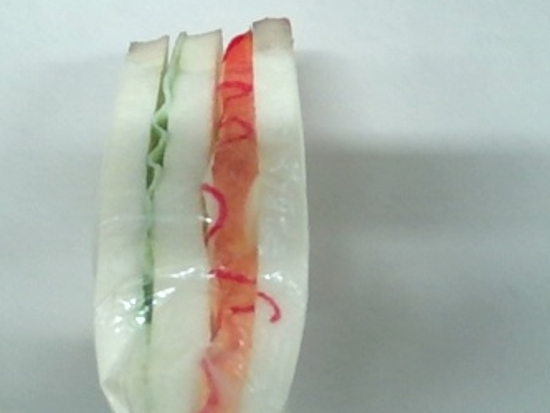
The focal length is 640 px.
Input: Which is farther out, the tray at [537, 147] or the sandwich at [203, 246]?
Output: The tray is deeper.
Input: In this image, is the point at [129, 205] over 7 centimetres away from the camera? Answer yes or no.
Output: yes
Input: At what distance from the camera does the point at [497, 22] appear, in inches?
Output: Looks like 8.9 inches.
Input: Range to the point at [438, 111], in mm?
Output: Roughly 231 millimetres from the viewpoint.
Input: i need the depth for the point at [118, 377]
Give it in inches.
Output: I'd estimate 5.0 inches.
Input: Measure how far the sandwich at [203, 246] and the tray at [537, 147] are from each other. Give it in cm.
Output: About 15.1 centimetres apart.
